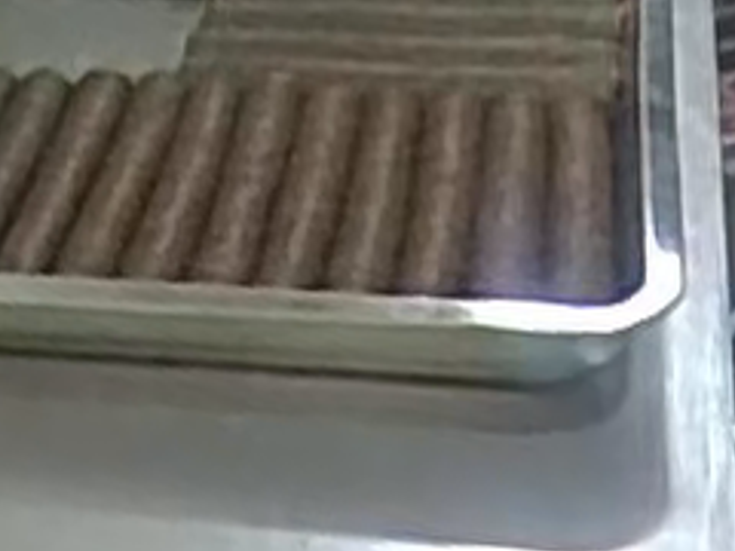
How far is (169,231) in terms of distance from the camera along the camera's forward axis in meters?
0.850

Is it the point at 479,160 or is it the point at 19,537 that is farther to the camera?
the point at 479,160

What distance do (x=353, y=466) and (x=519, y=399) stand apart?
0.235 ft

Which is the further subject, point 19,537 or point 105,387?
point 105,387

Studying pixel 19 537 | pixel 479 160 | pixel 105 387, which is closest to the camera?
pixel 19 537

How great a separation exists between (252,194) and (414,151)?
74 mm

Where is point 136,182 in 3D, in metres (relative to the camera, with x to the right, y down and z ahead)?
(-0.099, -0.040, 0.878)

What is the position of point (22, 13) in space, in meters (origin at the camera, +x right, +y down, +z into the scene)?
(-0.184, -0.141, 1.094)

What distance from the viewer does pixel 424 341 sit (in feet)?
2.524

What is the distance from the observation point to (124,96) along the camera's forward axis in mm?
951

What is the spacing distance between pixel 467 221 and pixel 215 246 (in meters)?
0.104

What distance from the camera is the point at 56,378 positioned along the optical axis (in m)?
0.796

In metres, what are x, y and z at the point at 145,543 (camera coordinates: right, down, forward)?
(-0.078, 0.095, 0.721)

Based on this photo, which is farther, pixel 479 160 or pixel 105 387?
pixel 479 160

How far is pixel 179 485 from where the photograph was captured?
2.432 feet

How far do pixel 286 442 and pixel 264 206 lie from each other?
0.473ft

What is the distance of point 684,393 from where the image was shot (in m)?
0.800

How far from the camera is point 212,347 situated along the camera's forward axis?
0.795m

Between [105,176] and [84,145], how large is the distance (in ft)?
0.121

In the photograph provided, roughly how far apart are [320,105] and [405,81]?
0.045 m

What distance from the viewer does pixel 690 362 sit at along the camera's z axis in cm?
80.6

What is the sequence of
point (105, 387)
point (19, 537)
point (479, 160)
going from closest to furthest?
point (19, 537) < point (105, 387) < point (479, 160)

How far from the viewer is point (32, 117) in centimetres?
93.2
